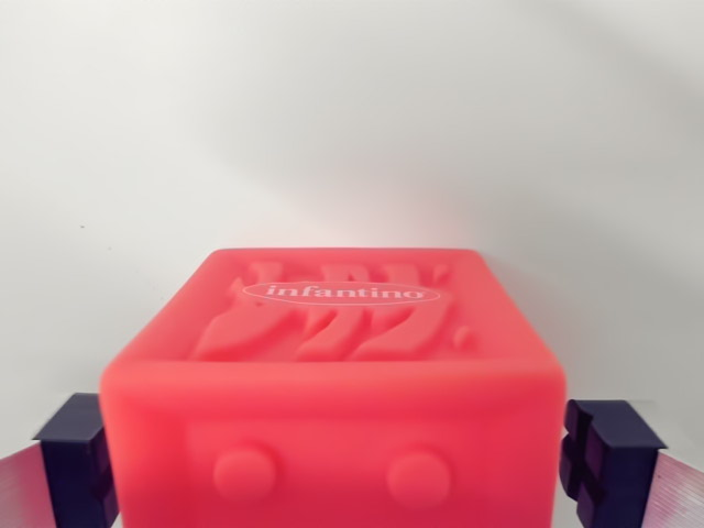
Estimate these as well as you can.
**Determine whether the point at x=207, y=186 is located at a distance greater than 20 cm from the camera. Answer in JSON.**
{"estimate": false}

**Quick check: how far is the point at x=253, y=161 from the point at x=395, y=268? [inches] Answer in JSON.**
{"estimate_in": 1.3}

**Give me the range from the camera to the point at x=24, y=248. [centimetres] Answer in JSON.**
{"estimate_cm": 10.7}

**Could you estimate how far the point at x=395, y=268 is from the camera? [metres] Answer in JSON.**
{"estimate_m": 0.100}

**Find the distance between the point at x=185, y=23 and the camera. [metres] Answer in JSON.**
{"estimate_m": 0.096}

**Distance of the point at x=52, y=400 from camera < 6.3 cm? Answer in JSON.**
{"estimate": false}

